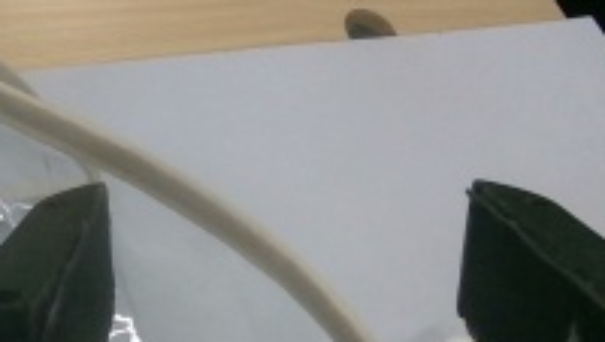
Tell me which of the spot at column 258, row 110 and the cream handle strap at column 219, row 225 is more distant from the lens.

Probably the spot at column 258, row 110.

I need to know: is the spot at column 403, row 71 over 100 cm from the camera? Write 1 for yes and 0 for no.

0

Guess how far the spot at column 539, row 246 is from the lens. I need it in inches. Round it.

Roughly 3 in.

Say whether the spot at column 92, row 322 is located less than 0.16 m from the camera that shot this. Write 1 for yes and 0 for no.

1

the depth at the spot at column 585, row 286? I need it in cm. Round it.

It's about 8 cm away.

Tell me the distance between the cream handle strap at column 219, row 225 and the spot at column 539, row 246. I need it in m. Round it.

Somewhere around 0.09 m.

